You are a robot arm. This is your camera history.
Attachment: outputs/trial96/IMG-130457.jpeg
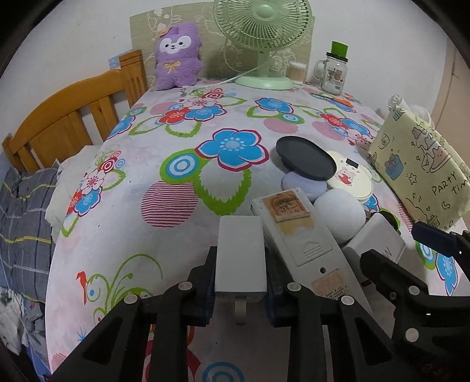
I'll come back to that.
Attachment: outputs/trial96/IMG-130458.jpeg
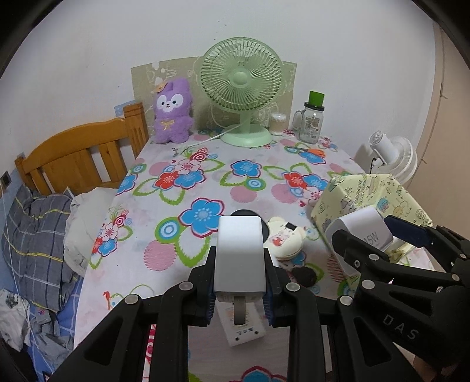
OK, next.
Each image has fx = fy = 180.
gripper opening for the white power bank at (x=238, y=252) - 2.5 centimeters.
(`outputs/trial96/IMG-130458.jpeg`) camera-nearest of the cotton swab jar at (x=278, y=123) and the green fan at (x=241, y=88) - The green fan.
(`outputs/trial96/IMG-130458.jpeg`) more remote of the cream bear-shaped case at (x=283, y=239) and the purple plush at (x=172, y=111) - The purple plush.
